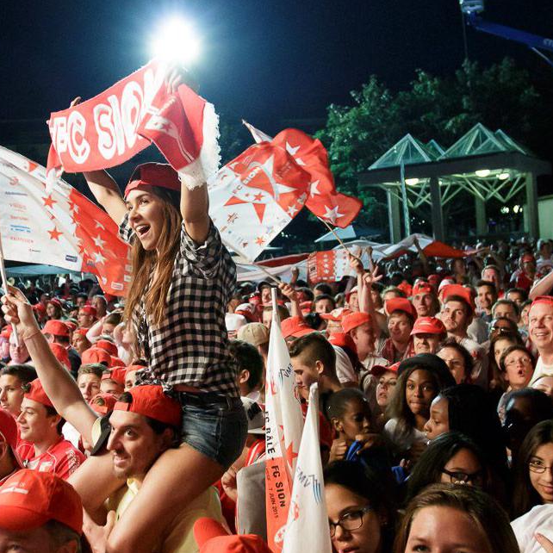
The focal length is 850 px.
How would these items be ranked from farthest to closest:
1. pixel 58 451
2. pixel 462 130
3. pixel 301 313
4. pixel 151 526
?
1. pixel 462 130
2. pixel 301 313
3. pixel 58 451
4. pixel 151 526

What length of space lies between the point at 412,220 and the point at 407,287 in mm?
39695

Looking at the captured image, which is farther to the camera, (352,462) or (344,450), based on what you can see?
(344,450)

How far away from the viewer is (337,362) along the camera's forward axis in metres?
6.84

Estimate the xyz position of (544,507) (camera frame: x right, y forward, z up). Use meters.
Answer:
(1.20, 3.78, -1.03)

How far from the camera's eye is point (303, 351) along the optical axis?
6.01 meters

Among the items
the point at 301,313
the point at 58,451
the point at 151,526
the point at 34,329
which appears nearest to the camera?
the point at 151,526

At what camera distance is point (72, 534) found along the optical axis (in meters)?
2.90

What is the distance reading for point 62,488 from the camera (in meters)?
2.95

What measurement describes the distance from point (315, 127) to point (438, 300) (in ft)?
211

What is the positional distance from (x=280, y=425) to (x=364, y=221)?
4852 cm

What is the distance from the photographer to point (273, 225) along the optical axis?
362 inches

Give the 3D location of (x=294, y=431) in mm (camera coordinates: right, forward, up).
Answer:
(76, 3647, -665)

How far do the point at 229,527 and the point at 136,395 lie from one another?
132 centimetres

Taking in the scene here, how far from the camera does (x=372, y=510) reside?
3566 mm

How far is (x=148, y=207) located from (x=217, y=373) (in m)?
0.75

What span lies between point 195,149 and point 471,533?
1.72 meters

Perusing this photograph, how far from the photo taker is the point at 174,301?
3393 millimetres

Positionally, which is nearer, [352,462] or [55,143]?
[352,462]

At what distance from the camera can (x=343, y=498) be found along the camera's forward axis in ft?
11.6

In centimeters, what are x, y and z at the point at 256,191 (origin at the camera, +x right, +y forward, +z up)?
(-22, 939, 94)

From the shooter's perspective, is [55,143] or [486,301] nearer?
[55,143]

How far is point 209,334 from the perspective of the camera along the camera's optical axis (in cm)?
343
